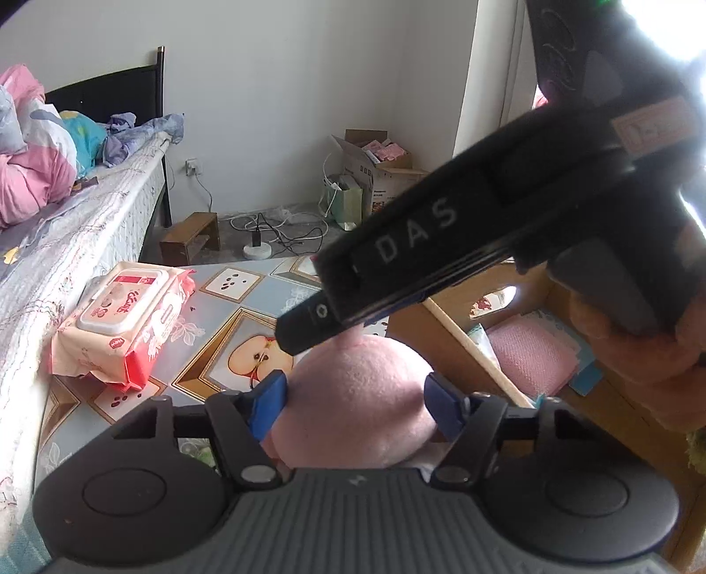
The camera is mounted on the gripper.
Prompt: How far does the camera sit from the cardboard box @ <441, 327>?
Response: 8.3 inches

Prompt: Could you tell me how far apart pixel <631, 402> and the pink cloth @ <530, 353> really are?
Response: 7.0 inches

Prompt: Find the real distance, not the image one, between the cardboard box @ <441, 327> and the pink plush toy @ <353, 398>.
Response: 4.0 inches

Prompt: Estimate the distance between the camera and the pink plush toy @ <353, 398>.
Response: 5.1 inches

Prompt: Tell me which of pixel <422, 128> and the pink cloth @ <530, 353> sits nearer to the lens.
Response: the pink cloth @ <530, 353>

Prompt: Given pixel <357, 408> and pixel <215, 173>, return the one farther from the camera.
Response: pixel <215, 173>

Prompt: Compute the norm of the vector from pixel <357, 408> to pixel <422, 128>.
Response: 71.2 inches

